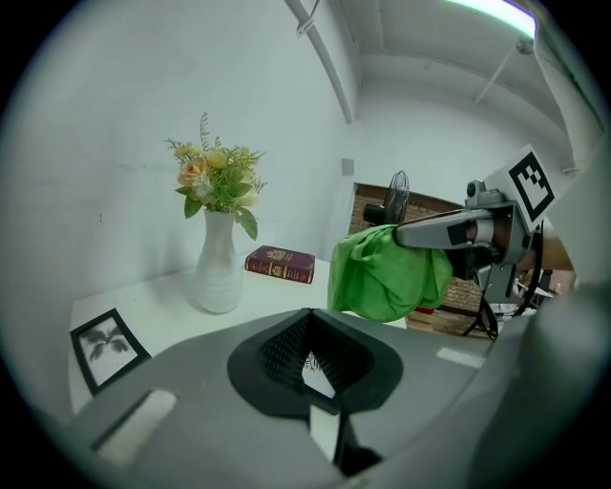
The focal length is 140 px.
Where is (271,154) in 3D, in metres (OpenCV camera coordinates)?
(-0.154, -0.390, 0.571)

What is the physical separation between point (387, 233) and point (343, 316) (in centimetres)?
11.4

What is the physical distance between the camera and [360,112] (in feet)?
4.712

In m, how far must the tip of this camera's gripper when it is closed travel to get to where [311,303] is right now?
0.262

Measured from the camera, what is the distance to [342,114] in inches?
48.00

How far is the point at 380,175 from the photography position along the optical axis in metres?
1.501

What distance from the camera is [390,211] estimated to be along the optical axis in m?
1.038

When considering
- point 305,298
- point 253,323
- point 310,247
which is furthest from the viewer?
point 310,247

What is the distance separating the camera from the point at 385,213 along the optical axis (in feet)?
3.452

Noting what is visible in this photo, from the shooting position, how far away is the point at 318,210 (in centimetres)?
122.2

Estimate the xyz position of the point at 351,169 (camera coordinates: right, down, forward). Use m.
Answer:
(0.537, -0.863, 1.563)

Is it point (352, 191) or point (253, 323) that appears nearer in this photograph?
point (253, 323)

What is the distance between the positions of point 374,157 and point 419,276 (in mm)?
1847

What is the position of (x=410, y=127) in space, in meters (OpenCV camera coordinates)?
(1.256, -1.382, 1.226)

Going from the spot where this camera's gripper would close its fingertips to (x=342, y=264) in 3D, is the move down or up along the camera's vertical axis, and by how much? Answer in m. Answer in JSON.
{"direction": "up", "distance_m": 0.026}

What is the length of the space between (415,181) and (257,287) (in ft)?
6.133

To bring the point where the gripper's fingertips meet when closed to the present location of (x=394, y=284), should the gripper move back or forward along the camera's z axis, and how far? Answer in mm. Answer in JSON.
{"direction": "forward", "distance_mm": 45}

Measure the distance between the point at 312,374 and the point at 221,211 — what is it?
28.7 cm

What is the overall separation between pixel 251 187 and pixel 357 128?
1.996 metres

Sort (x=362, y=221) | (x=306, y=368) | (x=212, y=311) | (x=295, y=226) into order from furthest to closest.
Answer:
(x=362, y=221) > (x=295, y=226) > (x=212, y=311) > (x=306, y=368)

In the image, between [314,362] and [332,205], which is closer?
[314,362]

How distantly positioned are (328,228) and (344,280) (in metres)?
1.484

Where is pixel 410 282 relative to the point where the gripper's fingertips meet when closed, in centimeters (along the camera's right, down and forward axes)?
(11.5, -0.6, 3.4)

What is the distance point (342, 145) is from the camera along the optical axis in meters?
1.422

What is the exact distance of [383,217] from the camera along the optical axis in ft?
3.477

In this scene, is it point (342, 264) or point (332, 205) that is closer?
point (342, 264)

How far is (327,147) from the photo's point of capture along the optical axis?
1.097 meters
